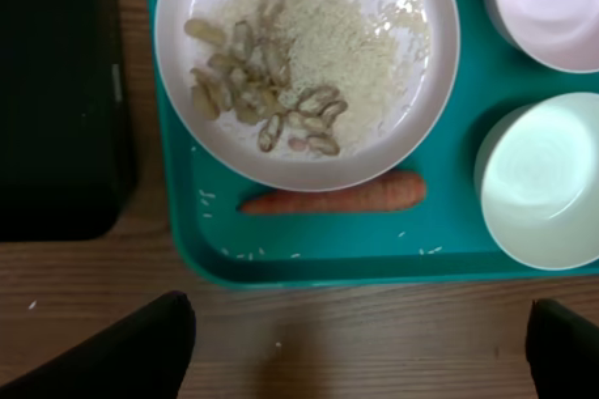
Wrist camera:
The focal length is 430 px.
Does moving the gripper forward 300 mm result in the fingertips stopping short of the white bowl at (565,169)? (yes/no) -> No
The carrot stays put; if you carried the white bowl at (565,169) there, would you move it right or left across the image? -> Left
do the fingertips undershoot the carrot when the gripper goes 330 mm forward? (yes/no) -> No
